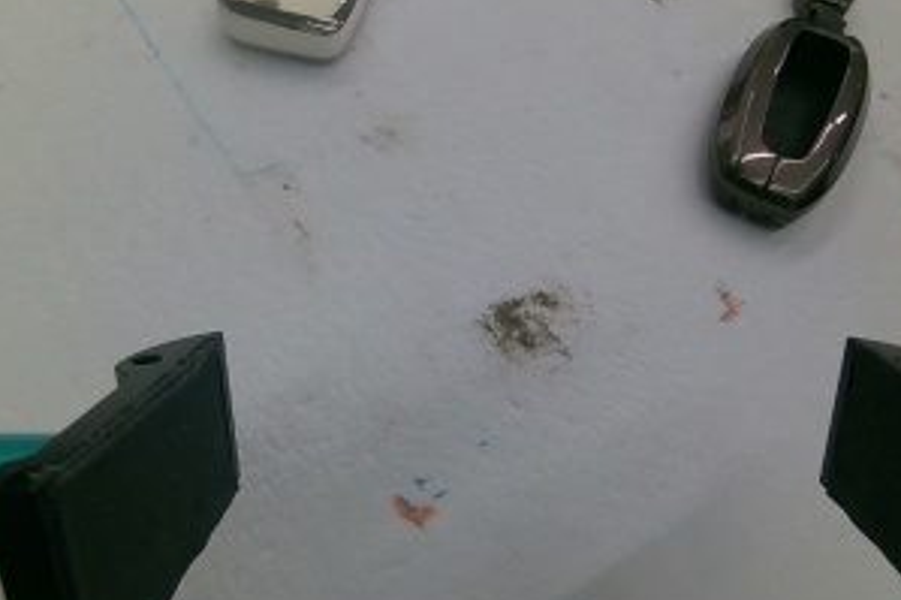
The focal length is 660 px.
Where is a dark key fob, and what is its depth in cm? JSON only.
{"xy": [794, 107], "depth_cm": 19.7}
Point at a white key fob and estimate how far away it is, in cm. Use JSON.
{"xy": [293, 7], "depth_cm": 20.0}
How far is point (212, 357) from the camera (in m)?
0.09
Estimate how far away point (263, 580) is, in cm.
12.8
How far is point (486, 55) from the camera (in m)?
0.22
